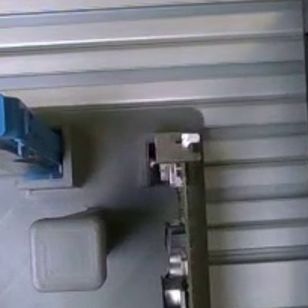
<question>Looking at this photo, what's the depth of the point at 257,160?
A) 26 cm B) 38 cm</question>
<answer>B</answer>
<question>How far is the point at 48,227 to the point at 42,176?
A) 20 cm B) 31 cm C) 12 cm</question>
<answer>C</answer>
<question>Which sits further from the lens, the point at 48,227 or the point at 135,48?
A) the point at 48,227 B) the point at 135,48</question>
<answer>B</answer>
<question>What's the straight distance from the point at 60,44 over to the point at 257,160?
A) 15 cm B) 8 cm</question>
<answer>A</answer>
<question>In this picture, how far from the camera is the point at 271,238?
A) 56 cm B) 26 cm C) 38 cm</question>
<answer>C</answer>
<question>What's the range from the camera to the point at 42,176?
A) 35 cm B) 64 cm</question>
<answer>A</answer>
